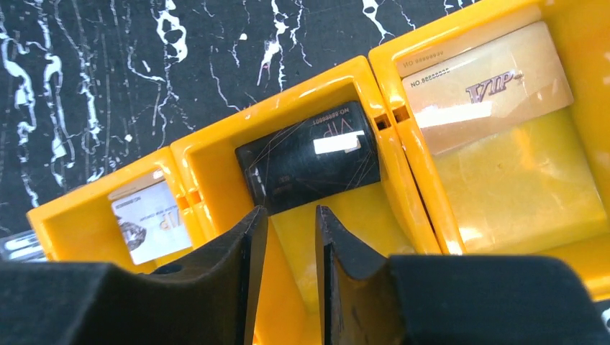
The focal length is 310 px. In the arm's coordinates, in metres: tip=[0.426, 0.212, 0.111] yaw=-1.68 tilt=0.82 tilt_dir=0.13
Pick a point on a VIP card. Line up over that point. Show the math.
VIP card: pixel (498, 85)
Going straight down, the gripper lands at: (316, 193)
Gap right in the image: about 0.114 m
Gap up in the image: about 0.069 m
Image right, in the arm's axes = (cos(yaw), sin(yaw)) = (cos(-1.68), sin(-1.68)) = (-0.109, -0.994)
Image up, in the arm's axes = (-sin(yaw), cos(yaw)) = (0.994, -0.109)
Move = gap right * image right + gap up * image up = 0.114 * (-0.109, -0.994) + 0.069 * (0.994, -0.109) = (0.056, -0.121) m
Goal = tip + move = (0.426, 0.212) + (0.056, -0.121) = (0.482, 0.091) m
Distance to move = sqrt(0.056^2 + (-0.121)^2) = 0.133 m
Lined up before the move (within 0.02 m)? 0.133 >= 0.02, so no
